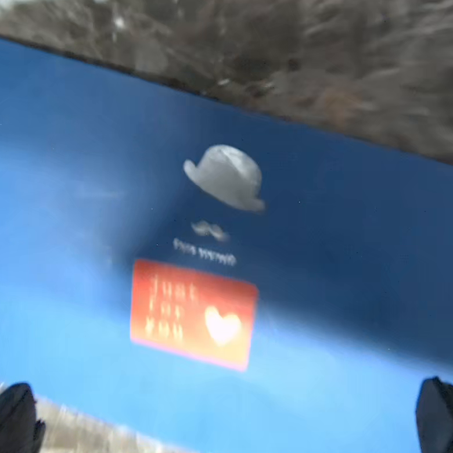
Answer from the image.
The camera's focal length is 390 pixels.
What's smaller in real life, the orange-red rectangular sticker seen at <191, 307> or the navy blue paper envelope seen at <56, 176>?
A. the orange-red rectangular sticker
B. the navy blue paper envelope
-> A
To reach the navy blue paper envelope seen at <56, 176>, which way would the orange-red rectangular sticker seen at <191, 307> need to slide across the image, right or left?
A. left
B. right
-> A
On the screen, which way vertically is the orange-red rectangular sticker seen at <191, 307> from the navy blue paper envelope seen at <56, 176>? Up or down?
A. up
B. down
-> B
